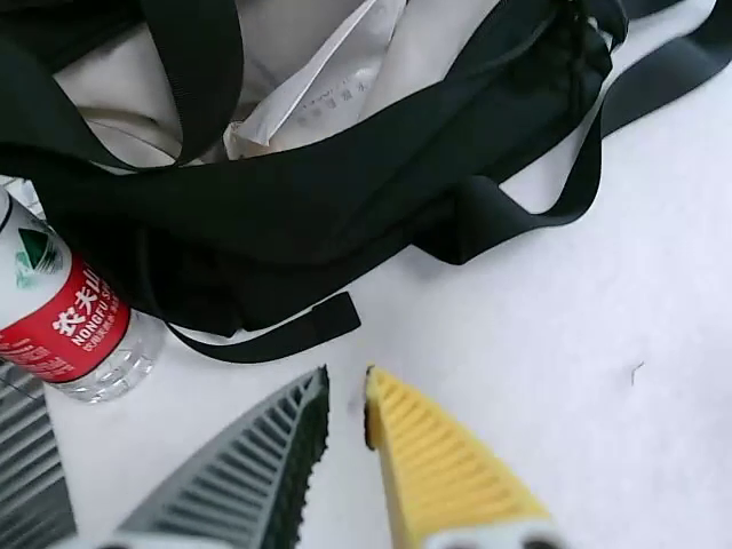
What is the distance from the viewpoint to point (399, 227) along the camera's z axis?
29.2 centimetres

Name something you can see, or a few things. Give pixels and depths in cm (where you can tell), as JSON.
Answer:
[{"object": "clear water bottle", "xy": [69, 332]}, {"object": "black fabric bag", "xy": [344, 219], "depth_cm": 24.2}]

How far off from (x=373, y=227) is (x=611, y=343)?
129 mm

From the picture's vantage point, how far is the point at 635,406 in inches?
9.16

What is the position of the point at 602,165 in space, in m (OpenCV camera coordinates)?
(0.144, -0.067, 0.315)

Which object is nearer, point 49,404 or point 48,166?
point 48,166

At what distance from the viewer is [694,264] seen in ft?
0.870

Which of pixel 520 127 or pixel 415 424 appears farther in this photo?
pixel 520 127

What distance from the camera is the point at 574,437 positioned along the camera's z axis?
231 mm

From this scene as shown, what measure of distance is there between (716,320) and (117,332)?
305 mm

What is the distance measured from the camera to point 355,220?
256mm

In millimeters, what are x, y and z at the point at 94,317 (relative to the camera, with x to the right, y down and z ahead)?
(-142, 22, 273)

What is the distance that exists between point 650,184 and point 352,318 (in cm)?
18.8

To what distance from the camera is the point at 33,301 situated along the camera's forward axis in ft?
0.800

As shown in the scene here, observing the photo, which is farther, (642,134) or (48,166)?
(642,134)

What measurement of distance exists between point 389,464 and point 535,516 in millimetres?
28

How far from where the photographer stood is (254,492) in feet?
0.287

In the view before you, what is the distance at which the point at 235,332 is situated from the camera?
0.986ft
